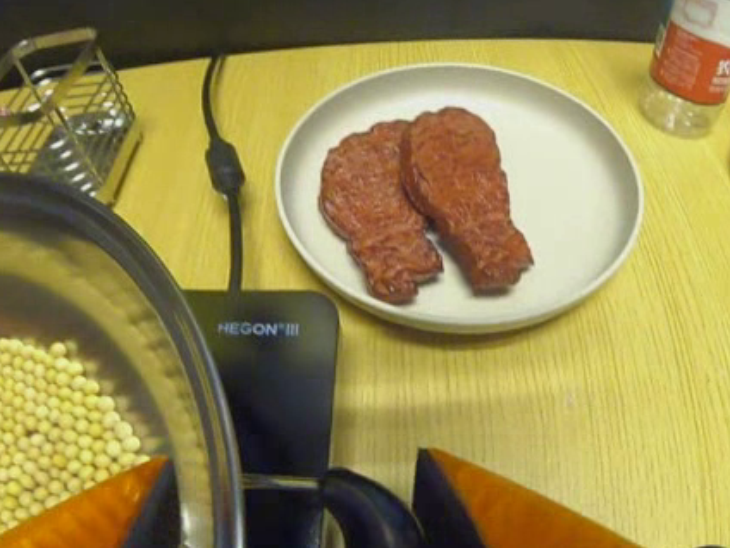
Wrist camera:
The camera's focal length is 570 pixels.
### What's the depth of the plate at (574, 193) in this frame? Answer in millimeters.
310 millimeters.

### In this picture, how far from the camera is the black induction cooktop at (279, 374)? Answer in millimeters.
198 millimeters.

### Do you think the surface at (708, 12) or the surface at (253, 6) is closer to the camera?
The surface at (708, 12).

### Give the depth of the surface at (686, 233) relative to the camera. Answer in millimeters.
292 millimeters.

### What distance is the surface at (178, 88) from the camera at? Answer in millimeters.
419 millimeters.

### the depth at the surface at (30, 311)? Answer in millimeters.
190 millimeters.

